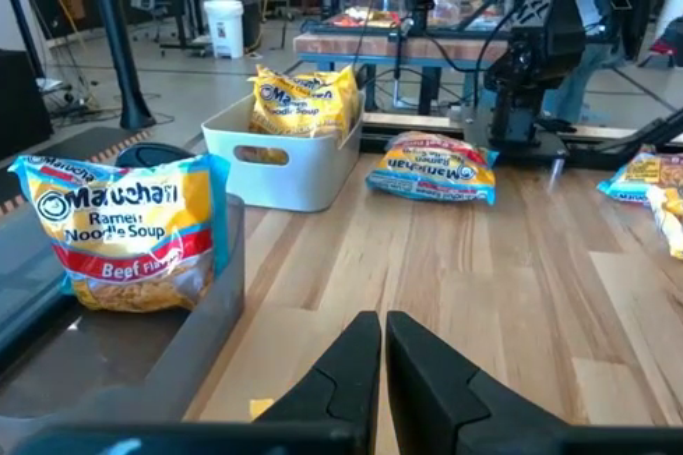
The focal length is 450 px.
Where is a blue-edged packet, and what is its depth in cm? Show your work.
Location: (133, 218)
Opposite edges: (48, 234), (227, 233)
Size in the image = sqrt((227 - 48)^2 + (234 - 233)^2) = 179 px
Physical size ≈ 11.4 cm
Distance = focal length * physical size / size in the image = 450 * 11.4 / 179 = 28.7 cm
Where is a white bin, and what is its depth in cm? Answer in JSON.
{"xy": [296, 186], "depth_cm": 45.5}
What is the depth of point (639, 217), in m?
0.47
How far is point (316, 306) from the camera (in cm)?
34.8
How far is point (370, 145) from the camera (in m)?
0.62
